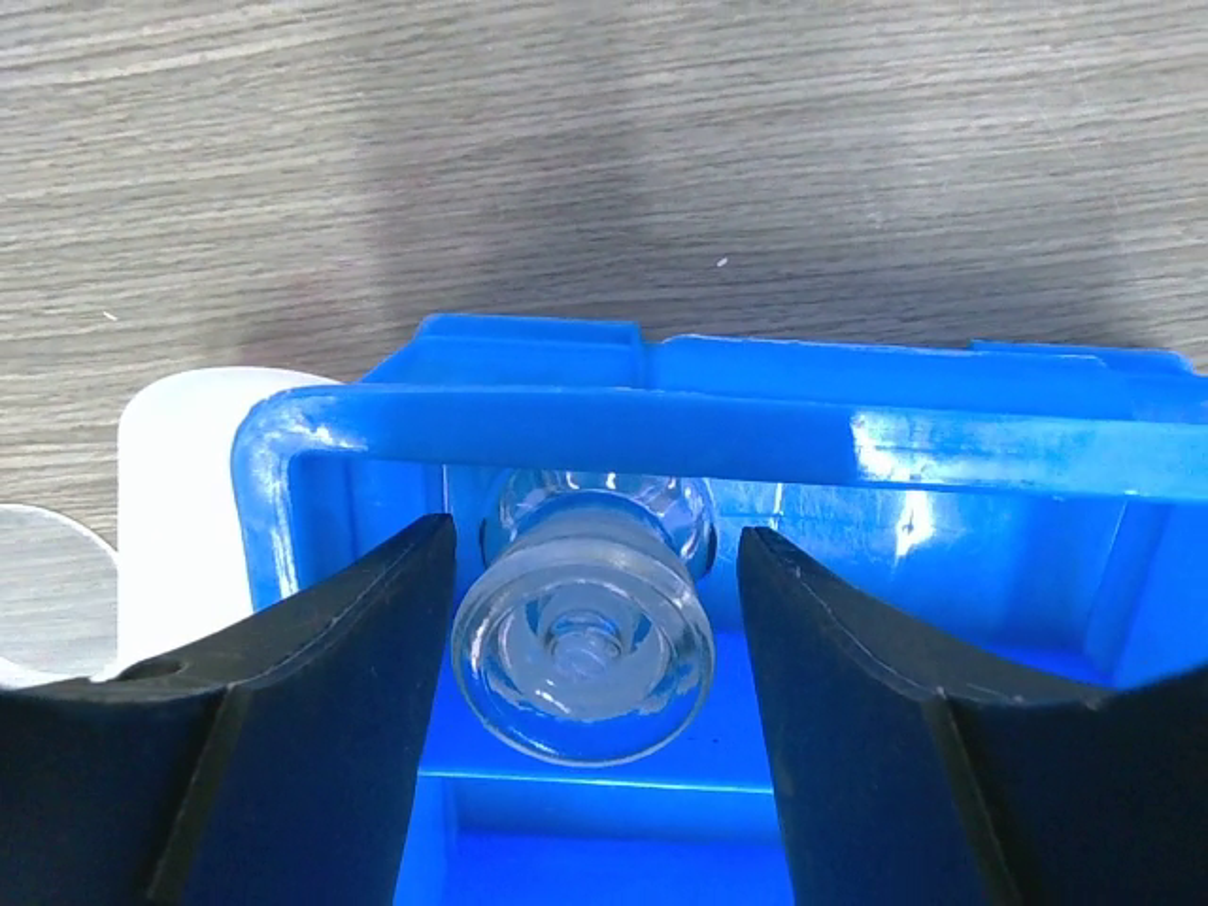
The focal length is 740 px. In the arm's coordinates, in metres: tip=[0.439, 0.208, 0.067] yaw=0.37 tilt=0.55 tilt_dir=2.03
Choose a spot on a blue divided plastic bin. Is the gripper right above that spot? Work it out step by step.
Blue divided plastic bin: at (1012, 491)
Spot straight below the gripper: (593, 541)
Error right in the picture ≈ 0.064 m
Error up in the picture ≈ 0.026 m
Picture right, in the arm's axes = (cos(yaw), sin(yaw)) = (cos(0.37), sin(0.37)) = (0.932, 0.362)
Picture up, in the arm's axes = (-sin(yaw), cos(yaw)) = (-0.362, 0.932)
Move = error right · picture right + error up · picture up = 0.064 · (0.932, 0.362) + 0.026 · (-0.362, 0.932) = (0.050, 0.047) m
Target = tip + move = (0.439, 0.208) + (0.050, 0.047) = (0.489, 0.255) m
Length of the move = √(0.050² + 0.047²) = 0.069 m
Lined up (within 0.02 m)? 0.069 ≥ 0.02, so no
